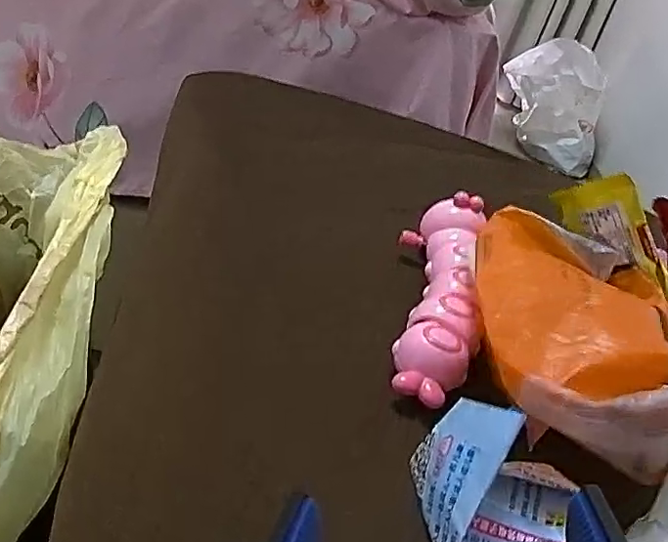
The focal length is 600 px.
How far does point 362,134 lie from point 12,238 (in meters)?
0.261

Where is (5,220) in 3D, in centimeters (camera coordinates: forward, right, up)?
(29.2, -18.0, 3.3)

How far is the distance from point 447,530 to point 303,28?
1.624 ft

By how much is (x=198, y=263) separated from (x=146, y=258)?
0.079ft

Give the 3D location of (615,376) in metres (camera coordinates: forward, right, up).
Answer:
(0.203, 0.104, -0.038)

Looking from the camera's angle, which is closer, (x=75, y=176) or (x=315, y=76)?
(x=75, y=176)

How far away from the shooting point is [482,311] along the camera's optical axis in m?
0.247

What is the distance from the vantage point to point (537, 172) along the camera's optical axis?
50.7 centimetres

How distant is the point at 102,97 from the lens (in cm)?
59.5

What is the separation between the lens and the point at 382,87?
571 mm

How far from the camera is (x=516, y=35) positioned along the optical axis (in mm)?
2165

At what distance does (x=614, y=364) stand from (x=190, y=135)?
0.933 feet

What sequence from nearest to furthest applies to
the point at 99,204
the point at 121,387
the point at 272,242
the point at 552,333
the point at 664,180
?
the point at 121,387 → the point at 552,333 → the point at 99,204 → the point at 272,242 → the point at 664,180

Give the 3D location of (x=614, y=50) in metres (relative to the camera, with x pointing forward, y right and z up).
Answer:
(1.935, 0.982, 0.851)

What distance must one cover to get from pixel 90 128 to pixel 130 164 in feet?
0.208

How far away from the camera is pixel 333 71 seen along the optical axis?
56.7cm

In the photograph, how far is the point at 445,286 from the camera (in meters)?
0.274

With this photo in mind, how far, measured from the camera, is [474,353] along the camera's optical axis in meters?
0.245

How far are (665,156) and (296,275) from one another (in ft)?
5.007

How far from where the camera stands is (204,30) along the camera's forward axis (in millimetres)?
554

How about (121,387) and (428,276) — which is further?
(428,276)

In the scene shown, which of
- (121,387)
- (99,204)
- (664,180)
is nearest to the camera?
(121,387)

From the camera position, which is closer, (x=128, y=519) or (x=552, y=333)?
(x=128, y=519)
